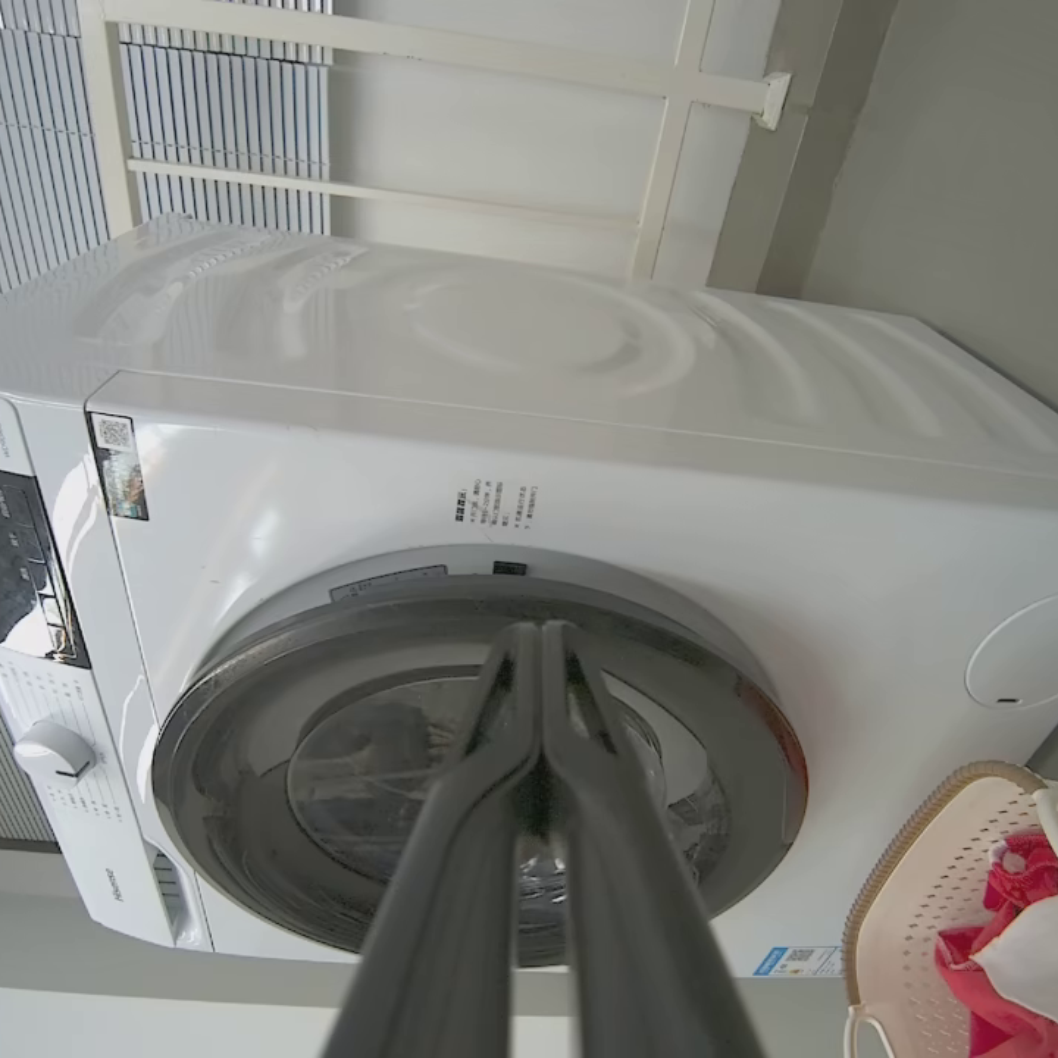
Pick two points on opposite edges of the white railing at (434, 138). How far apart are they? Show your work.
True size ≈ 78.8 cm
Endpoints: (96, 138), (682, 138)
Apparent size = 682 − 96 = 586 px
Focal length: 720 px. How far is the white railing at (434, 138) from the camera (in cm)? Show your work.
Distance = focal length × true size / apparent size = 720 × 78.8 / 586 = 96.8 cm
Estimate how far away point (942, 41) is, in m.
0.736
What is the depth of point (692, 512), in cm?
39.8
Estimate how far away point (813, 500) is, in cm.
39.2
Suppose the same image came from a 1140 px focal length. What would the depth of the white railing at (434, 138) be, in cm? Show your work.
Distance = focal length × true size / apparent size = 1140 × 78.8 / 586 = 153.3 cm
